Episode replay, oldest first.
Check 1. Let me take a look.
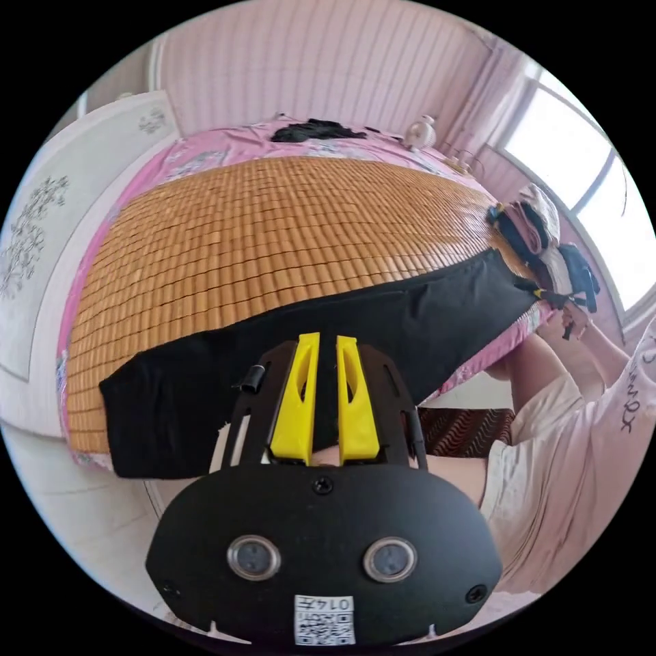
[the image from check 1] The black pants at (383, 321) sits 14.1 inches from the camera.
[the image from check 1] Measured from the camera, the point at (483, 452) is 13.9 inches away.
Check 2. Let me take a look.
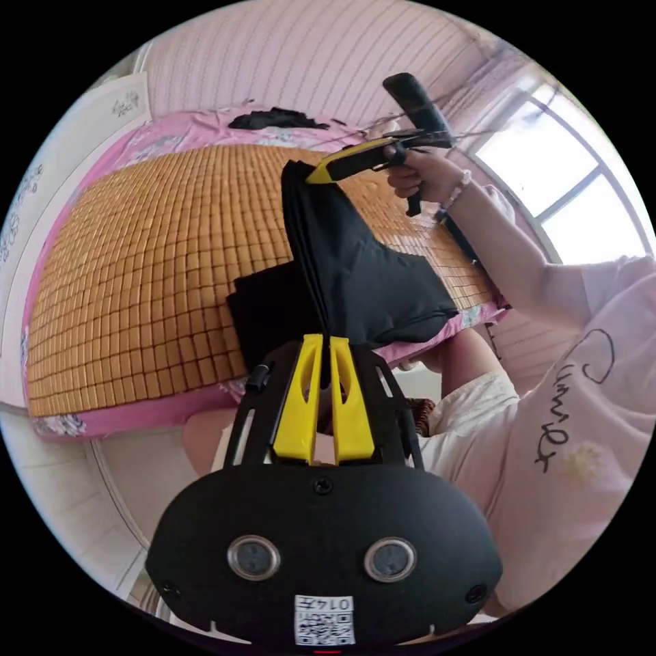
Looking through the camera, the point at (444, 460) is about 10.4 inches away.
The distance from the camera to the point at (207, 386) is 11.3 inches.
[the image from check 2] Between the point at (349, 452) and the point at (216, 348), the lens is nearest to the point at (349, 452).
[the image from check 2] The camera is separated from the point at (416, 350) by 21.0 inches.
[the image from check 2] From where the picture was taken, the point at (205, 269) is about 13.6 inches away.
